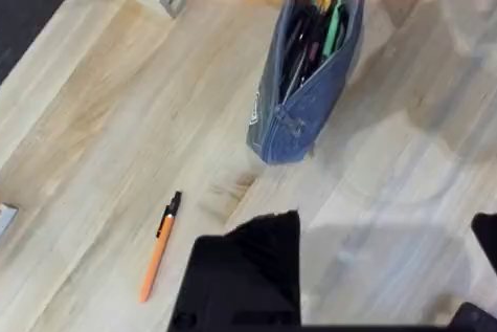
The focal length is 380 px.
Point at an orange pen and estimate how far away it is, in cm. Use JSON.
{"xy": [158, 246], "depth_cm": 48.4}
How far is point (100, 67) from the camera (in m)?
0.543
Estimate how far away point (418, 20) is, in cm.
49.5
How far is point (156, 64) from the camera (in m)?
0.533
